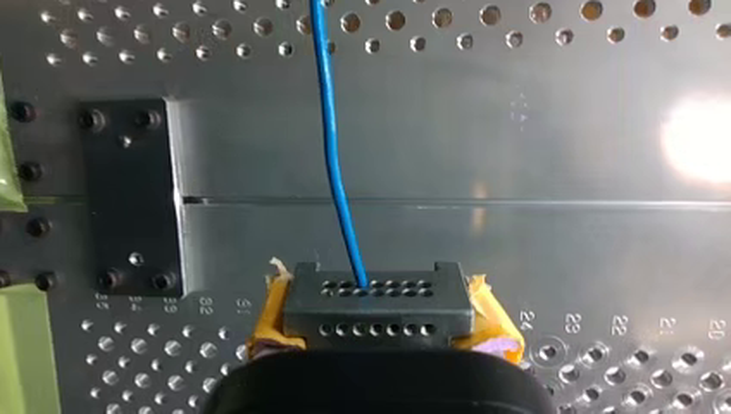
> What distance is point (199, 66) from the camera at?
0.245 metres.
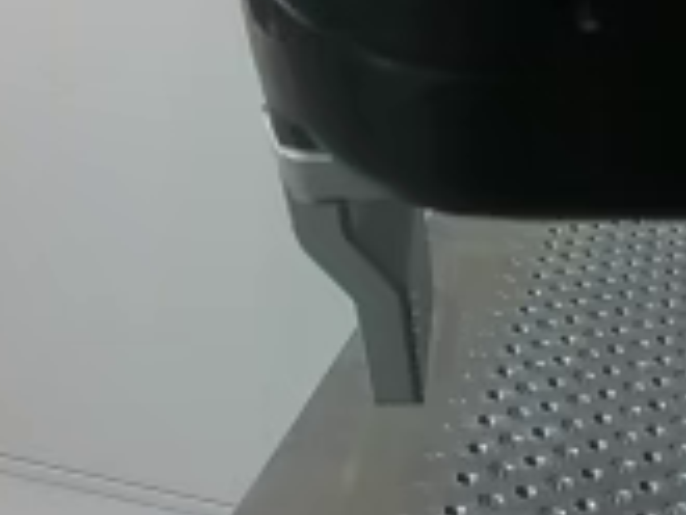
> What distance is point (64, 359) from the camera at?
1.481 metres.
